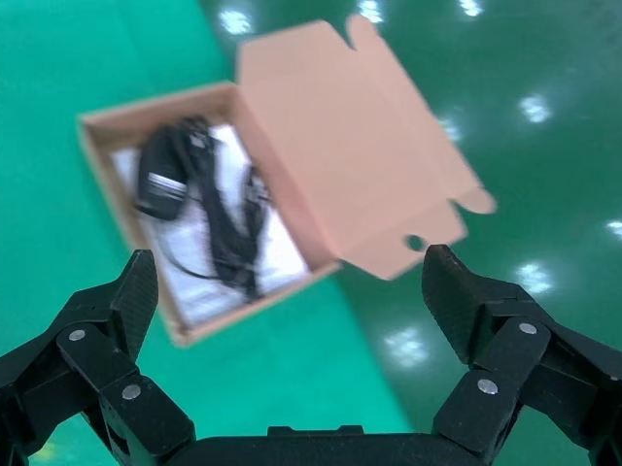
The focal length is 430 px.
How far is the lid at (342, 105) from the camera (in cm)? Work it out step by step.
Real span ≈ 30.5 cm
Edges: (297, 27), (419, 236)
Span in pixels = √((419 − 297)² + (236 − 27)²) = 242 px
Distance = focal length × real span / span in pixels = 430 × 30.5 / 242 = 54.2 cm
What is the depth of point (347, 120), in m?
0.510
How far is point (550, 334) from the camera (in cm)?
9.6
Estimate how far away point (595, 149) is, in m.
0.715
